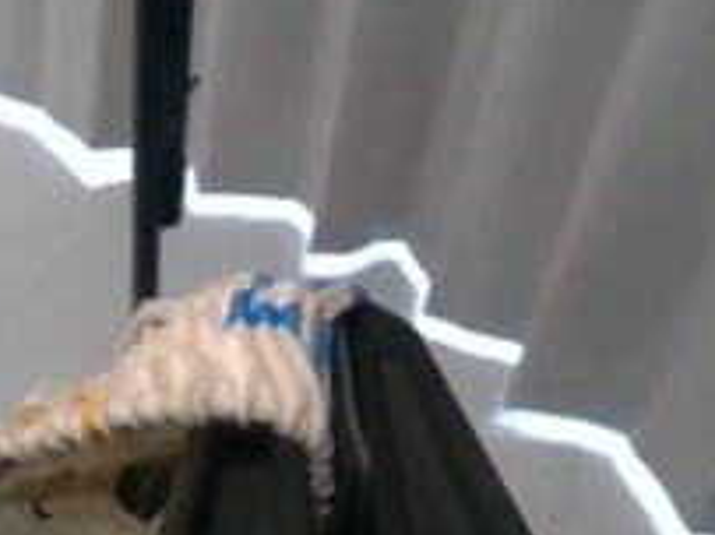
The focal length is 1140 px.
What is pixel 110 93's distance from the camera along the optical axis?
1704mm

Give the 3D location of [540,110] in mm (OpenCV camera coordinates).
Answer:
(189, -167, 1281)

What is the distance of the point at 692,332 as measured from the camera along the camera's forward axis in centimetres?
123.8

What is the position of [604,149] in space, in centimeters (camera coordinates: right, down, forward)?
(24.1, -11.7, 120.2)

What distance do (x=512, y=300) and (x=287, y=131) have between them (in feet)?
1.327

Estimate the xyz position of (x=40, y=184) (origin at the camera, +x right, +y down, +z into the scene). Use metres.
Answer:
(-0.464, -0.121, 1.627)

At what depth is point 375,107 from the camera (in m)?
1.477

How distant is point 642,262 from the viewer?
48.60 inches

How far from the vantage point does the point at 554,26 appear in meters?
1.218

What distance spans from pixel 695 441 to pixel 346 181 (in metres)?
0.557

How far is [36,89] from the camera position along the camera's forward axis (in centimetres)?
179.6

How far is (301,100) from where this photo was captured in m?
1.587

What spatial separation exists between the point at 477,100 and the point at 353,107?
0.550ft

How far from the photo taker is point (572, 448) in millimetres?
1421

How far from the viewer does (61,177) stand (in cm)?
164.7
